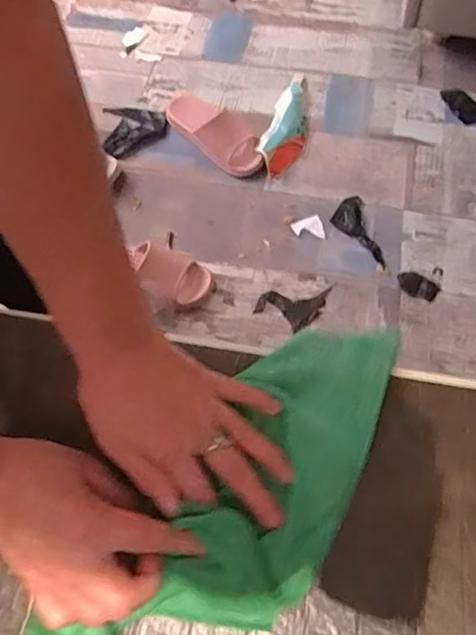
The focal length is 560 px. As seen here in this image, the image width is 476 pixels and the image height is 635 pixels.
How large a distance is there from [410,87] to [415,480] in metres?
1.019

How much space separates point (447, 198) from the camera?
1.055 m

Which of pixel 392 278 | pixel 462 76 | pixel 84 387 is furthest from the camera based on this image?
pixel 462 76

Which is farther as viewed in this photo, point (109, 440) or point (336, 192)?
point (336, 192)

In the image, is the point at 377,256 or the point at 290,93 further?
the point at 290,93

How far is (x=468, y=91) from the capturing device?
116.8cm

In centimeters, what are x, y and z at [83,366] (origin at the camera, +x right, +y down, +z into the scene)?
(-9.8, 3.0, 37.3)

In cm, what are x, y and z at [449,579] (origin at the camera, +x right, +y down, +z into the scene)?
(14.7, 18.0, 39.5)

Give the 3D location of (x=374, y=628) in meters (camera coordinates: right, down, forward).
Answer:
(0.091, 0.204, 0.385)

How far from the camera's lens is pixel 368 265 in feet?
3.367

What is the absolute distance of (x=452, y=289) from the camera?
0.985 metres

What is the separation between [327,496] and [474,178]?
86.7cm

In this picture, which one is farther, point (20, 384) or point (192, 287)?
point (192, 287)

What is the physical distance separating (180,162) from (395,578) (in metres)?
0.939

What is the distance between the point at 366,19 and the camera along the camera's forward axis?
4.233 ft

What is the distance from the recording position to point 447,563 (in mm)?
399

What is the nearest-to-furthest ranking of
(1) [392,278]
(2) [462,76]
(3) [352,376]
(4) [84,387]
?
(4) [84,387]
(3) [352,376]
(1) [392,278]
(2) [462,76]

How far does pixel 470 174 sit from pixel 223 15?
699 millimetres

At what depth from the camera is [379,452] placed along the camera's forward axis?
1.430ft

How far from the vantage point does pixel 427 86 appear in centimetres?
118.8

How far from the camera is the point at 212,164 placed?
44.92 inches

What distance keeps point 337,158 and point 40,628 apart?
95.0 cm

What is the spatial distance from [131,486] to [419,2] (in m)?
1.207
